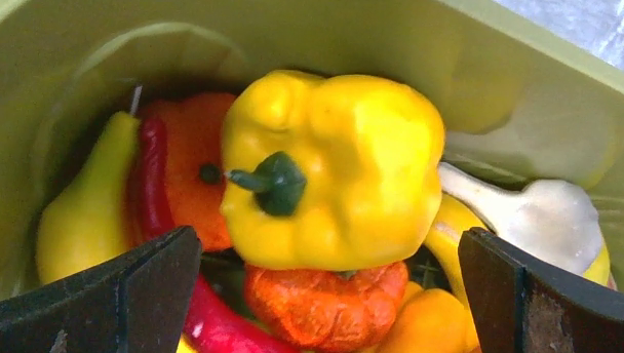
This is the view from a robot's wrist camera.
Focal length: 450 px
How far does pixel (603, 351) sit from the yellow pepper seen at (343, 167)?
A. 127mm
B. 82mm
B

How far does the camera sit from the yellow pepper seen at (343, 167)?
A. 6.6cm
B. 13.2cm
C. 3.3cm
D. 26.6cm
B

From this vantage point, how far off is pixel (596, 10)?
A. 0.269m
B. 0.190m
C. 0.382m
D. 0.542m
C

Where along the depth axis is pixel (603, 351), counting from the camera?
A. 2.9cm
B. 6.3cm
B

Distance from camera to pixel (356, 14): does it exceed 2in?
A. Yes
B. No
A

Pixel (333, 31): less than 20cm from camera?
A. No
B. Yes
B

